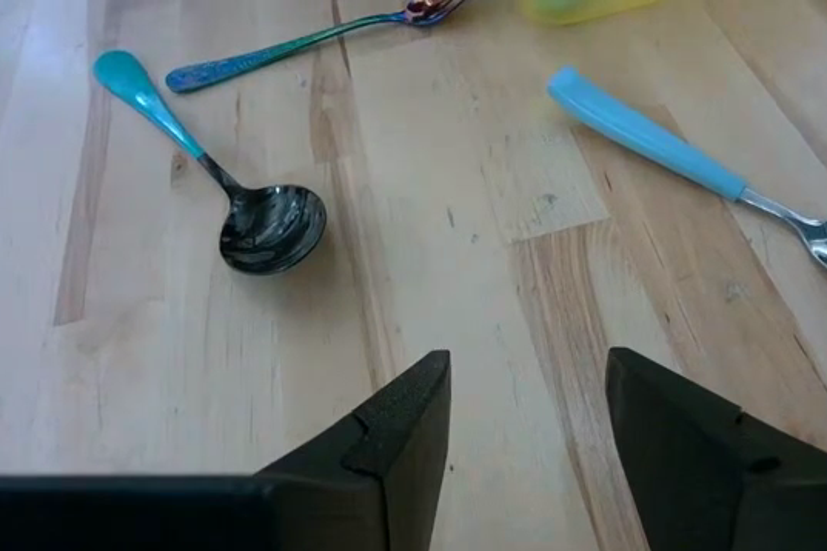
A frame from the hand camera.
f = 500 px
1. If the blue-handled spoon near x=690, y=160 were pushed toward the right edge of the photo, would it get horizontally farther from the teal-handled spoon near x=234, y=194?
yes
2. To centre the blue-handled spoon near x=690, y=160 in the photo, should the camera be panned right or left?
right
